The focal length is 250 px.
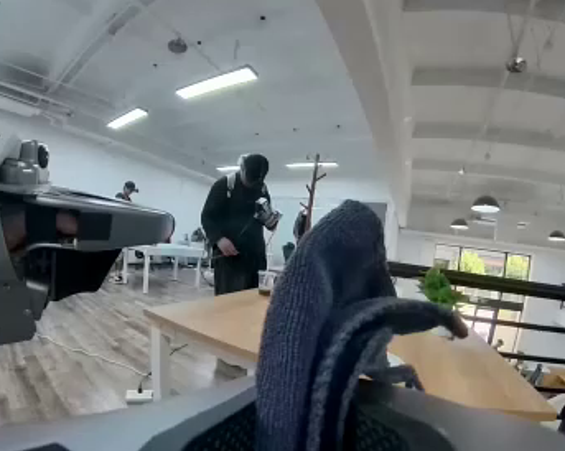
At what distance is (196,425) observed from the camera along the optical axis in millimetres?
57

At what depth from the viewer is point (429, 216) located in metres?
6.353

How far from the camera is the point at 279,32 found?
287.1 cm

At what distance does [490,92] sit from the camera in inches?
113.05

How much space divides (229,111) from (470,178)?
5730 millimetres

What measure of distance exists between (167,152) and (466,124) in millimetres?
6476

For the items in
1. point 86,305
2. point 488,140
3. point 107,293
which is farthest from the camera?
point 488,140

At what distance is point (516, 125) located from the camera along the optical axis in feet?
10.597

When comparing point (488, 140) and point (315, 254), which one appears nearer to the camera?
point (315, 254)

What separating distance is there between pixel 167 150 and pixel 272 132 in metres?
2.600

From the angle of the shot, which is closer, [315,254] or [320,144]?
[315,254]

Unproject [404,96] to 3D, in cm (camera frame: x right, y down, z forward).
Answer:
(183.9, -204.0, 342.8)

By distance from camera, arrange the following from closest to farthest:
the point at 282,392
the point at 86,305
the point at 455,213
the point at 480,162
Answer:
1. the point at 282,392
2. the point at 86,305
3. the point at 480,162
4. the point at 455,213

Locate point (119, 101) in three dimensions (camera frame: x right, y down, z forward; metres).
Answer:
(-3.358, -2.621, 4.490)

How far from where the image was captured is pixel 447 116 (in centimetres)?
380.8

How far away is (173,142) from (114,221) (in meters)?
6.685

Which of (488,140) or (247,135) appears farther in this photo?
(247,135)

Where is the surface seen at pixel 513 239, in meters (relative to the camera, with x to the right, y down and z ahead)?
(5.917, 0.208, 4.951)

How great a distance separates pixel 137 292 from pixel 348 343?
429.4cm

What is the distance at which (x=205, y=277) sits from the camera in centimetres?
469.4

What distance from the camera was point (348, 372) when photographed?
0.251ft

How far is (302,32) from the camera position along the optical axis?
2835 mm

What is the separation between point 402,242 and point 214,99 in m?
5.933
